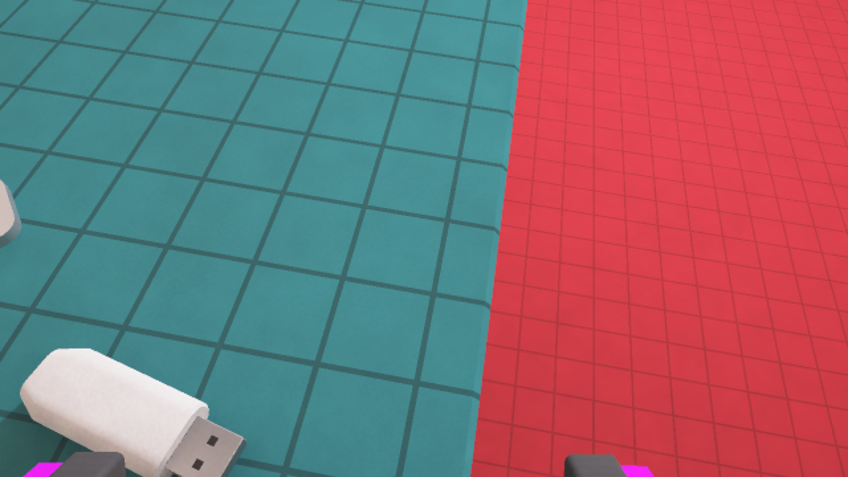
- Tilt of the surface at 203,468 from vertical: 90 deg
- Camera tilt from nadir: 34 deg
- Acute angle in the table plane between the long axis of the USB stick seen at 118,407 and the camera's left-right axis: 23 deg
